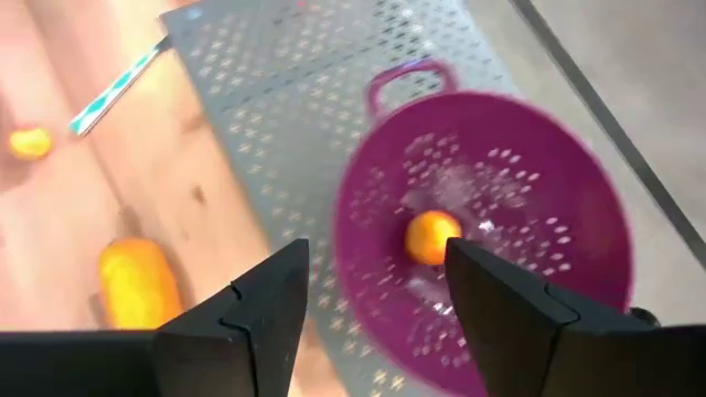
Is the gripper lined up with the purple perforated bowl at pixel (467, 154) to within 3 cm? No.
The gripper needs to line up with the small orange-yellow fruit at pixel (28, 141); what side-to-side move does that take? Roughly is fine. Left 31 cm.
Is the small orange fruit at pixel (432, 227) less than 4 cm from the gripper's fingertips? No.
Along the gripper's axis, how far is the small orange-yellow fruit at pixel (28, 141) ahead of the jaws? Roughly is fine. Roughly 23 cm.
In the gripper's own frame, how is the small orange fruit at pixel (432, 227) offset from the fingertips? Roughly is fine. Right 4 cm / down 3 cm / forward 9 cm.
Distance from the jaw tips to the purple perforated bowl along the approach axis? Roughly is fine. Roughly 12 cm.
